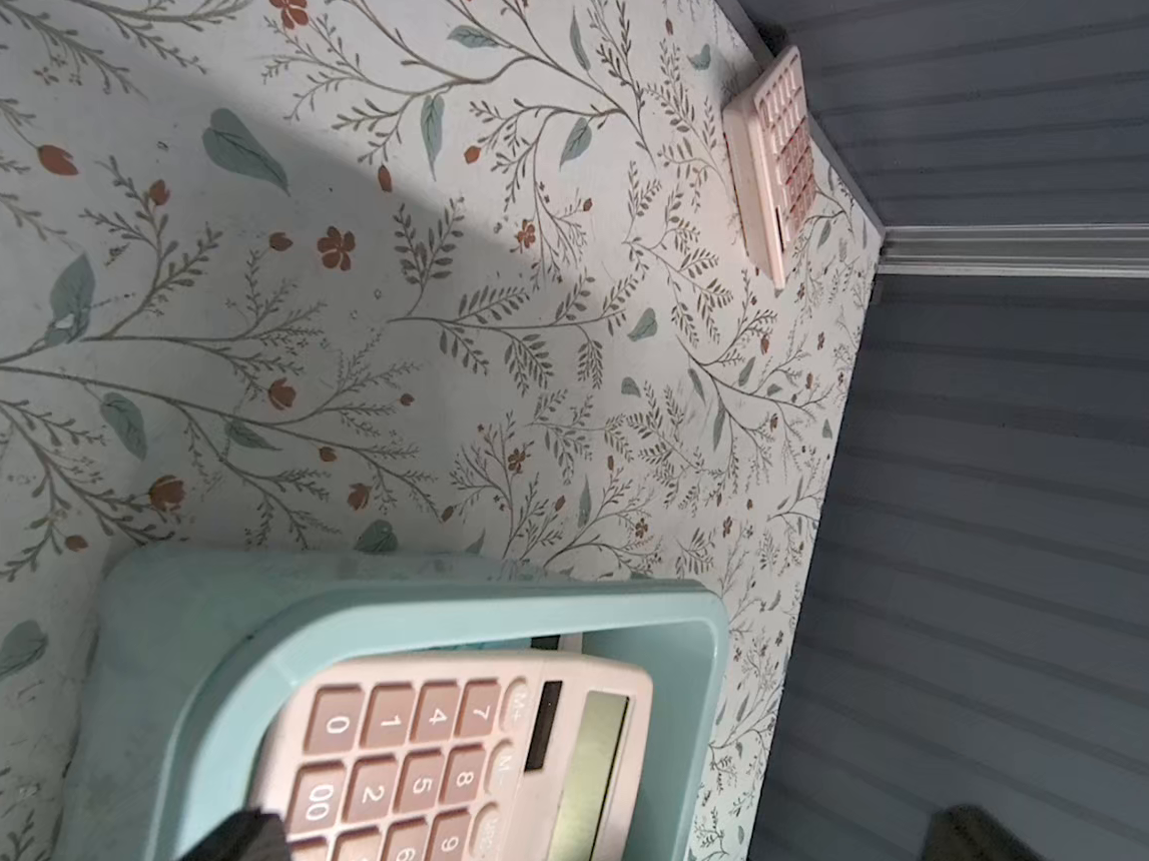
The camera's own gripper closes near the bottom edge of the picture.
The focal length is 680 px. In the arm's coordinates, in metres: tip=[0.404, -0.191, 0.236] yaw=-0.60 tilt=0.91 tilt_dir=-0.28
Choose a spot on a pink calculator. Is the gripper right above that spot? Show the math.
Pink calculator: at (447, 772)
Where the gripper would land: (320, 667)
Offset right in the image ~ 0.055 m
Offset up in the image ~ -0.069 m
Image right, in the arm's axes = (cos(yaw), sin(yaw)) = (cos(-0.60), sin(-0.60)) = (0.825, -0.565)
Image up, in the arm's axes = (-sin(yaw), cos(yaw)) = (0.565, 0.825)
Move = offset right * image right + offset up * image up = 0.055 * (0.825, -0.565) + (-0.069) * (0.565, 0.825) = (0.006, -0.088) m
New position = tip + move = (0.404, -0.191) + (0.006, -0.088) = (0.410, -0.279) m
Distance to move = sqrt(0.006**2 + (-0.088)**2) = 0.088 m
Lined up (within 0.02 m)? 0.088 >= 0.02, so no
